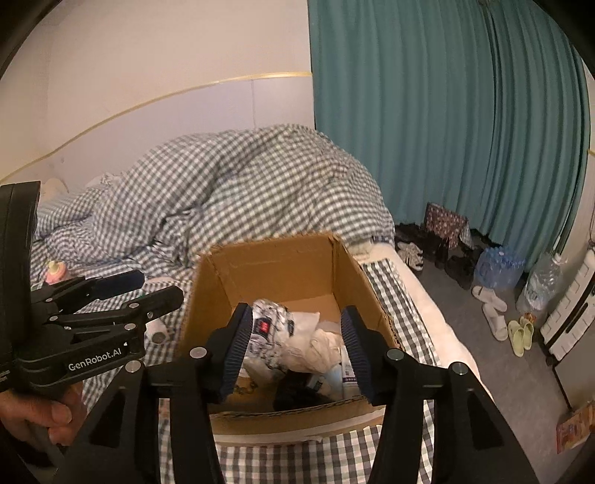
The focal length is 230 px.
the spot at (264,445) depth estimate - 20.7 cm.
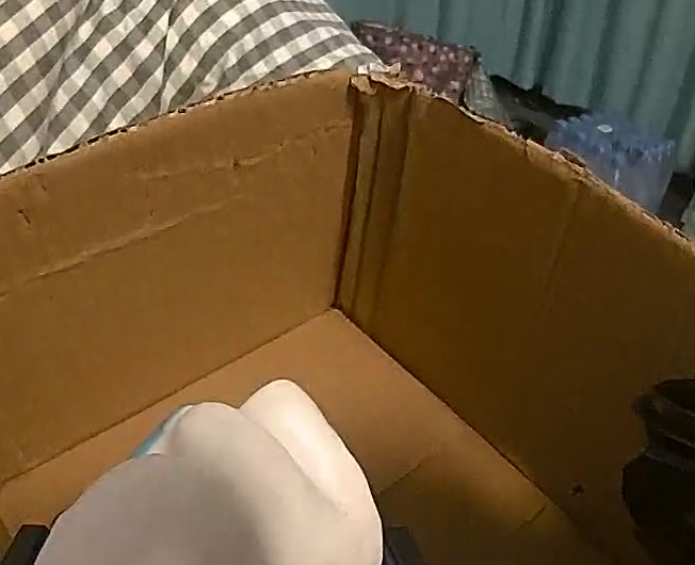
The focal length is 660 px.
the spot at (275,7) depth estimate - 38.6 cm.
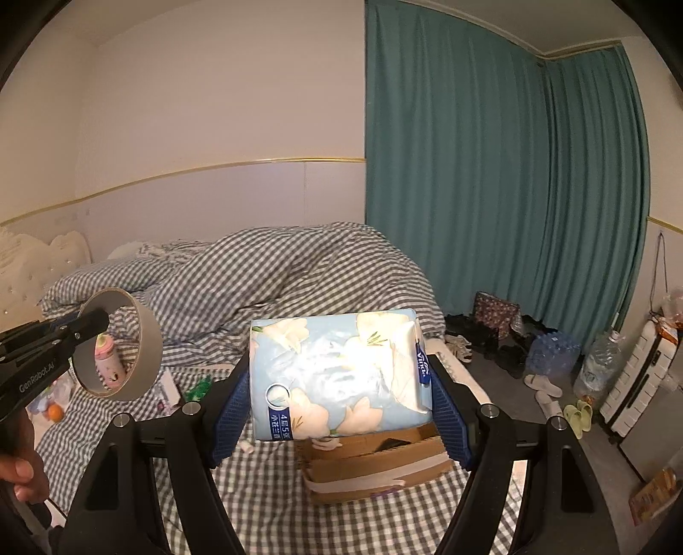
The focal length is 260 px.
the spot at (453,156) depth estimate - 139.2 cm.
